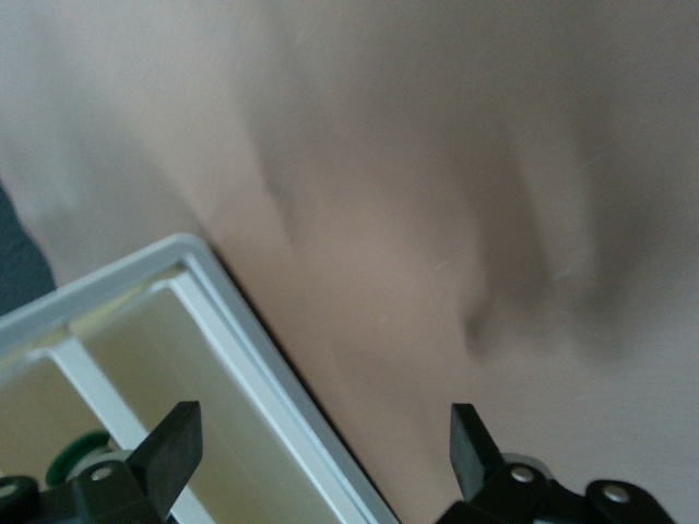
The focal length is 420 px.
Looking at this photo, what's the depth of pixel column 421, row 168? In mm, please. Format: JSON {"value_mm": 143}
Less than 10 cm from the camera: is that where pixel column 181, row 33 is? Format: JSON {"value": false}
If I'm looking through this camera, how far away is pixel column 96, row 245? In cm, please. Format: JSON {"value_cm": 38.7}
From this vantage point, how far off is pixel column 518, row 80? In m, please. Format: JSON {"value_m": 0.112}
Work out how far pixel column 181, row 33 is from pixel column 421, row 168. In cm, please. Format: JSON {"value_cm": 12.8}
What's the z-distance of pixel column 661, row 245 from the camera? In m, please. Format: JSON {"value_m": 0.109}
